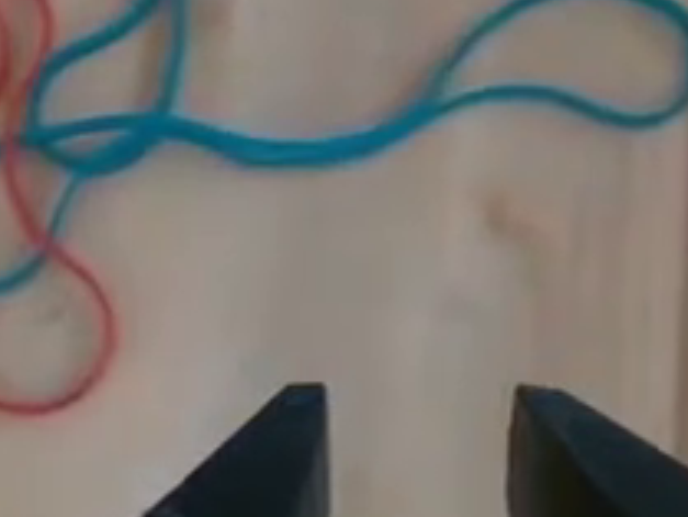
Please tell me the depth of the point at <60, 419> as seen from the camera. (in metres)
Around 0.18m.
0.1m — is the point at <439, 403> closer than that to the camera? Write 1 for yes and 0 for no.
0
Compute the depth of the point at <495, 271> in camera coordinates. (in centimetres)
About 19cm from the camera.
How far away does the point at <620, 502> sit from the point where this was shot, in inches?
It's about 3in away.
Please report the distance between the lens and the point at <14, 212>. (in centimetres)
19cm.
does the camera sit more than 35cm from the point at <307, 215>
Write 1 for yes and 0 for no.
0
